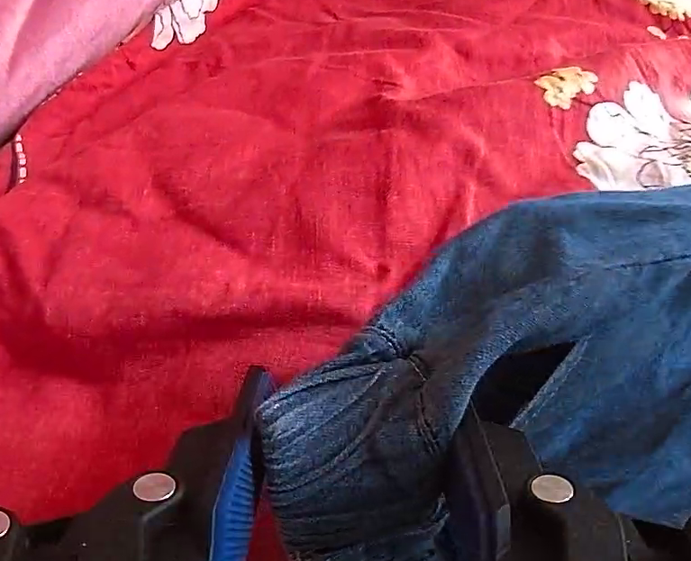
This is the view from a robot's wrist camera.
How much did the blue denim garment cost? The photo can't show what the denim garment cost, so I can't tell.
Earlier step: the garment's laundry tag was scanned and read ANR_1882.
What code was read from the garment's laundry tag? ANR_1882
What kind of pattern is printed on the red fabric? A floral pattern
I want to know how far the red floral blanket at 305,146 is from the camera. Say it as you would aloud. Twenty-five centimetres
Which is the far one, point 528,90 or point 268,200? Point 528,90
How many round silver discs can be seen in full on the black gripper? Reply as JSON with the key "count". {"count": 2}
